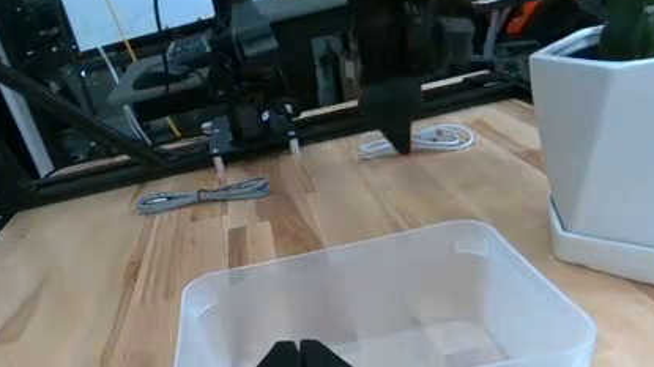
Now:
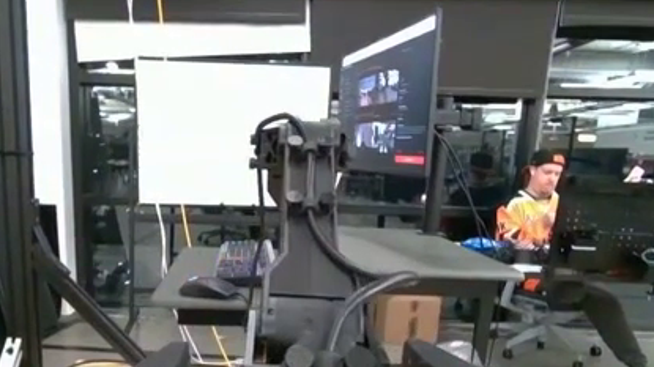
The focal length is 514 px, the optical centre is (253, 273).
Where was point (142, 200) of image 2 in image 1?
[83, 48]
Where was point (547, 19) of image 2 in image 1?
out of view
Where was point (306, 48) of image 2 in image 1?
out of view
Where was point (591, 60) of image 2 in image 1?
out of view
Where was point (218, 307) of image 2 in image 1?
[173, 91]
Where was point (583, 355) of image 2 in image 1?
hidden
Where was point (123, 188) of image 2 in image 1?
[59, 41]
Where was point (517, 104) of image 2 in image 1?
out of view
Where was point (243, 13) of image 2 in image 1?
out of view
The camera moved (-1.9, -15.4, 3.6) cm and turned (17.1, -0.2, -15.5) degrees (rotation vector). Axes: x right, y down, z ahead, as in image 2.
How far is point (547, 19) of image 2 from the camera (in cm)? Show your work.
In image 1: out of view, so can't triangulate
Depth by eye ≈ 336.6 cm
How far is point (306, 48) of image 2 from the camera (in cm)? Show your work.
In image 1: out of view, so can't triangulate
Depth by eye ≈ 343.5 cm
